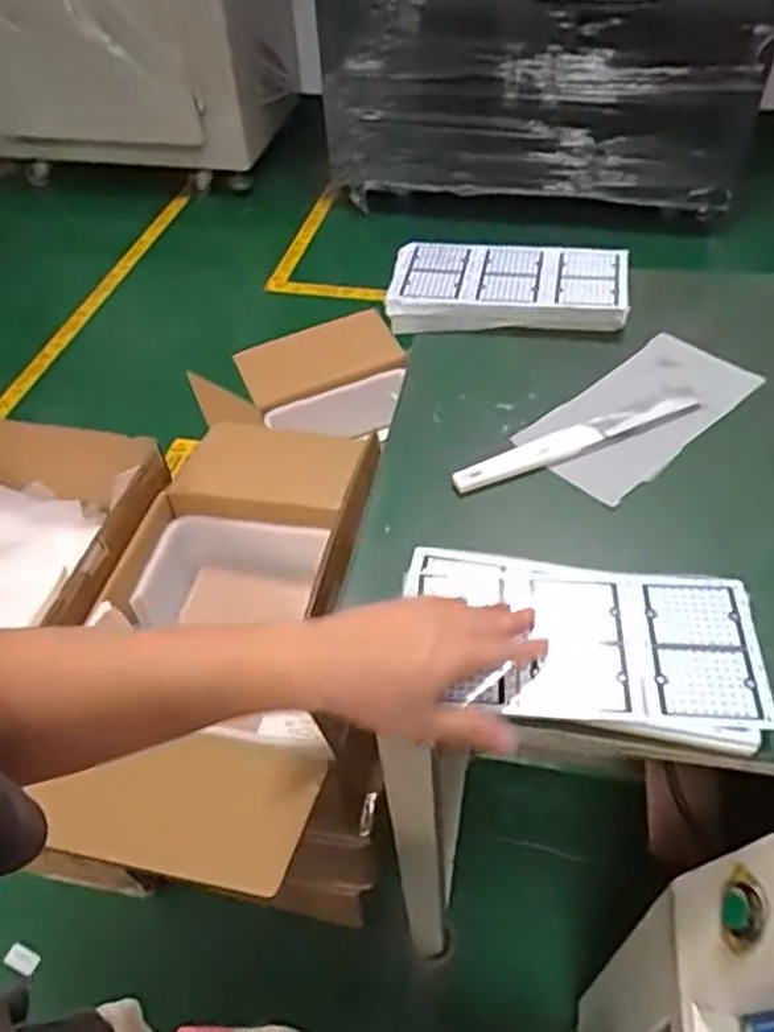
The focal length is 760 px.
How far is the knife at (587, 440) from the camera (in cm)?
67.8
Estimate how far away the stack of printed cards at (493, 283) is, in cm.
83.4
